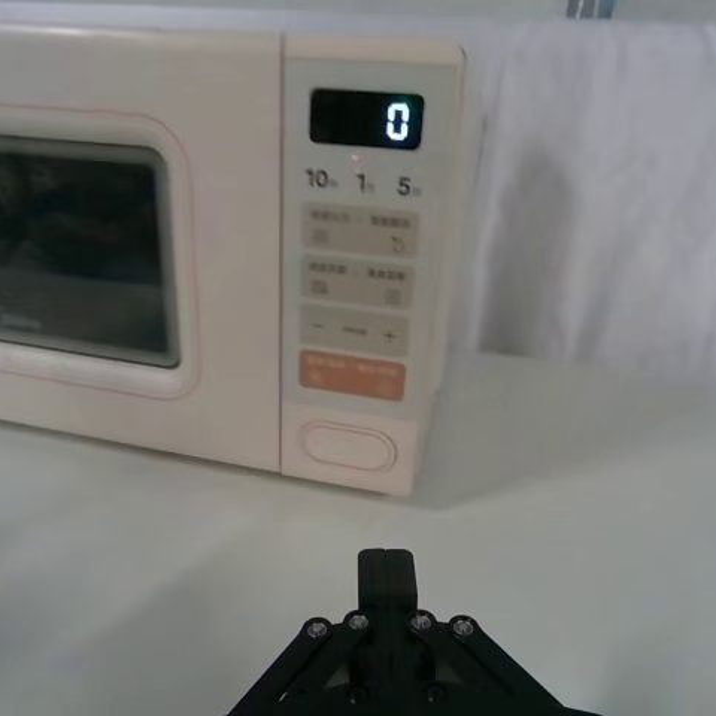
the orange key real-world length - 6 cm
lens-to-orange key distance - 32 cm
real length of the button - 6 cm
the button depth (from camera) - 34 cm
